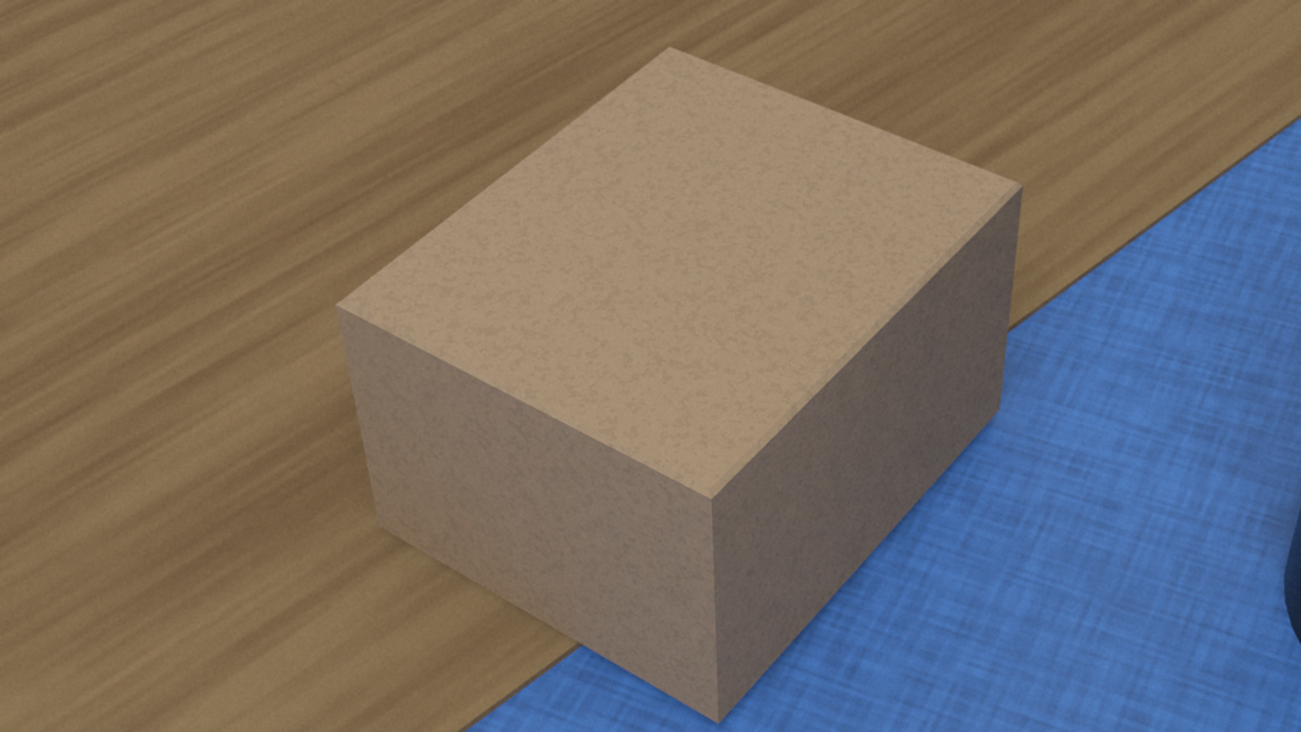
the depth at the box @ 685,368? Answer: ~0.272 m.
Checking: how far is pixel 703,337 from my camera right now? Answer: ~0.276 m.
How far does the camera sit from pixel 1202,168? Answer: ~0.378 m.
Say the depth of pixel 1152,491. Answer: ~0.319 m.
